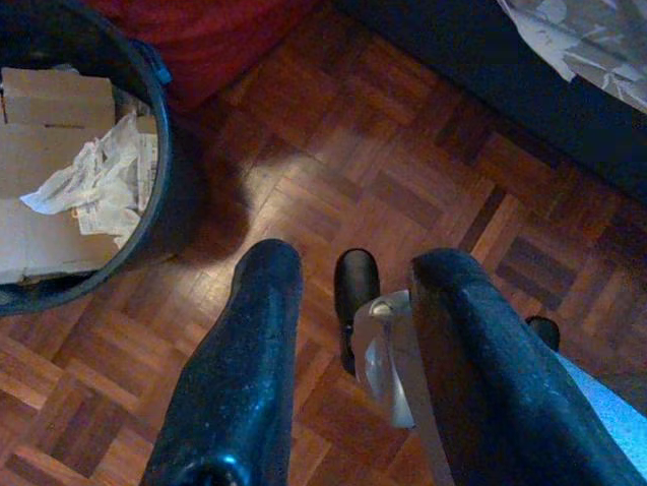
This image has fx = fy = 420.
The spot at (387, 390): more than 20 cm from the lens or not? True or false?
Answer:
true
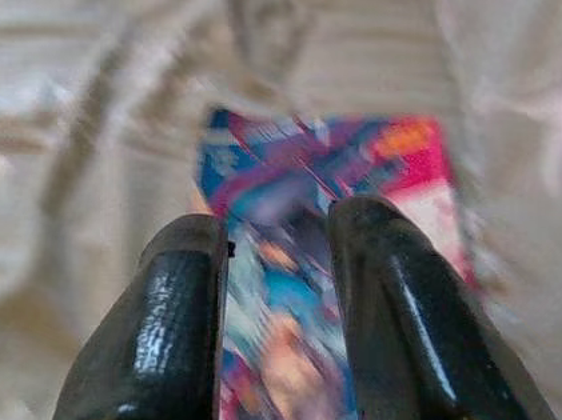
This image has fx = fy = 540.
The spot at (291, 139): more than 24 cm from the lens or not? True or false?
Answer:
true
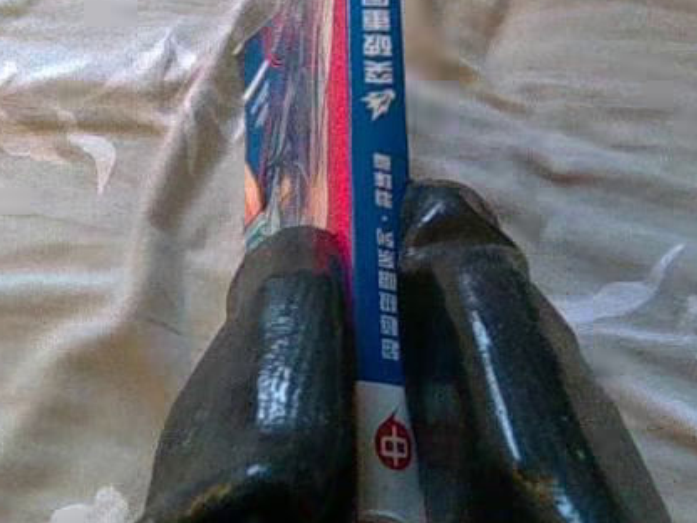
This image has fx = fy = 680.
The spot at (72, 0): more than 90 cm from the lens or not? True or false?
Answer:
false
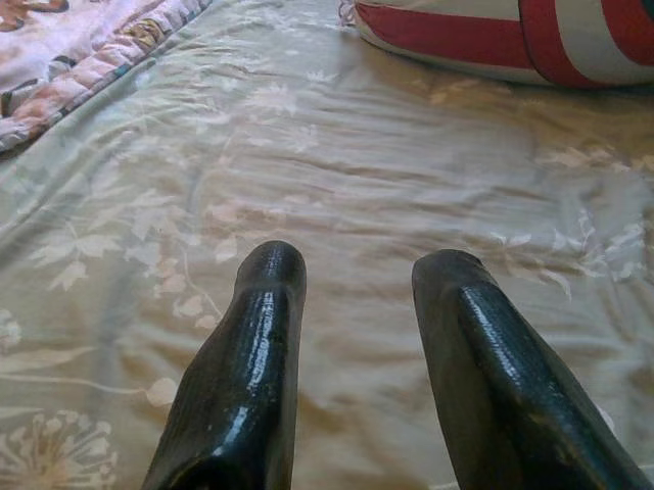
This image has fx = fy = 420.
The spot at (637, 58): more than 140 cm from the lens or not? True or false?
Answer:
false
